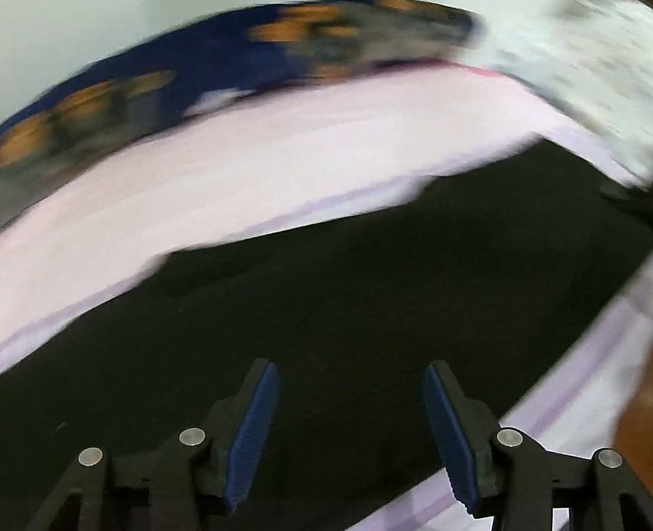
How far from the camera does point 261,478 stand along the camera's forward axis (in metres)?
0.165

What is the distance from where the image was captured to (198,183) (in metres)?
0.337

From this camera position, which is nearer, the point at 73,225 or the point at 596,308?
the point at 596,308

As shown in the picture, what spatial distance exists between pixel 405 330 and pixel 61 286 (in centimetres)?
28.8

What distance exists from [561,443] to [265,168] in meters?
0.347

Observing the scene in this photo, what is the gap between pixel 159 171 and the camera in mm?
356

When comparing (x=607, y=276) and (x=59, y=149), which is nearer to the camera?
(x=607, y=276)

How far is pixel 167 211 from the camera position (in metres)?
0.311

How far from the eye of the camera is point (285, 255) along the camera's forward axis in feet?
0.878

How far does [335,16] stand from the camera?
429mm

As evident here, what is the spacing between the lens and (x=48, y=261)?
0.273m

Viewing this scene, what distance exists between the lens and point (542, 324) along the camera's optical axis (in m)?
0.228

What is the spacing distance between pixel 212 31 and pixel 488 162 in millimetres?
380

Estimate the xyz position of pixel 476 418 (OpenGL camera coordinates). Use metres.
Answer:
(0.037, -0.038, -0.079)

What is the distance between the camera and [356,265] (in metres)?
0.265

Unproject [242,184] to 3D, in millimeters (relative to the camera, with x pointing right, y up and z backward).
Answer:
(-82, 78, -335)

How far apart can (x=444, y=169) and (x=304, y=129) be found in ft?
0.553

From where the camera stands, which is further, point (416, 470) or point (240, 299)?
point (240, 299)

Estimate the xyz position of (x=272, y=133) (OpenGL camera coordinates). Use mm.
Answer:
(-64, 153, -398)

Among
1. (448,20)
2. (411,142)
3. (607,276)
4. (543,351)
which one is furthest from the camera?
(448,20)

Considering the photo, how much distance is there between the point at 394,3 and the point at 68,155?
0.538m

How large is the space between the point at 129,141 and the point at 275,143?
0.635ft

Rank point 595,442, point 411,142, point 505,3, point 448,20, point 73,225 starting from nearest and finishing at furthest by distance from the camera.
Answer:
point 595,442, point 73,225, point 411,142, point 448,20, point 505,3
